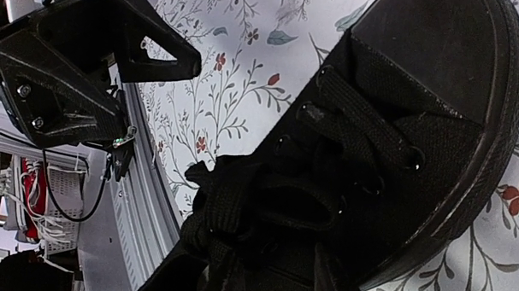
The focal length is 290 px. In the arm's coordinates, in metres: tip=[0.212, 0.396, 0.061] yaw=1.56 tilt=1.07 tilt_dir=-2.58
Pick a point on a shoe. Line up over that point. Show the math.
Shoe: at (385, 160)
Where the gripper would land: (307, 256)
Gap right in the picture ~ 0.037 m
Gap up in the picture ~ 0.032 m
Picture right, in the arm's axes = (cos(yaw), sin(yaw)) = (cos(1.56), sin(1.56)) = (0.011, 1.000)
Picture up, in the arm's axes = (-sin(yaw), cos(yaw)) = (-1.000, 0.011)
Move = gap right * picture right + gap up * picture up = 0.037 * (0.011, 1.000) + 0.032 * (-1.000, 0.011) = (-0.032, 0.037) m
Goal = tip + move = (0.212, 0.396) + (-0.032, 0.037) = (0.180, 0.433) m
Distance to move = sqrt((-0.032)**2 + 0.037**2) = 0.049 m
Lined up before moving (within 0.02 m)? 0.049 >= 0.02, so no
